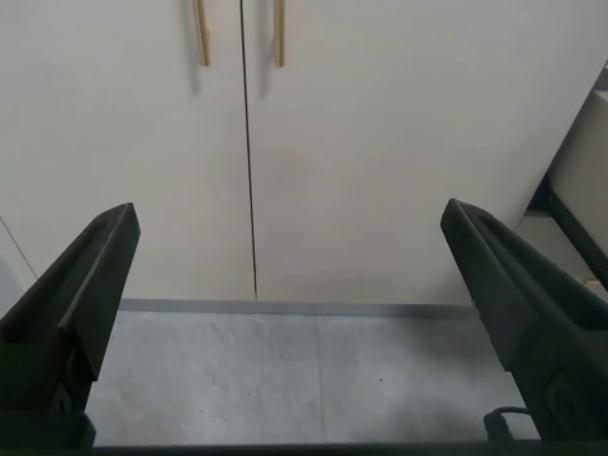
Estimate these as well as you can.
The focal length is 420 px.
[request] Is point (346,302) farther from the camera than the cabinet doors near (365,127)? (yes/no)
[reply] yes
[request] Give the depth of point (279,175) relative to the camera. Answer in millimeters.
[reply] 563 mm
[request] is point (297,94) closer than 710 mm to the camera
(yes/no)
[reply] yes
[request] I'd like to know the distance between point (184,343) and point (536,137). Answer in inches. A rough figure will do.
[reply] 26 in
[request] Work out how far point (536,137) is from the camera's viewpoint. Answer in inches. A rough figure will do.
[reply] 22 in
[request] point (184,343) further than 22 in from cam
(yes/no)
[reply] yes
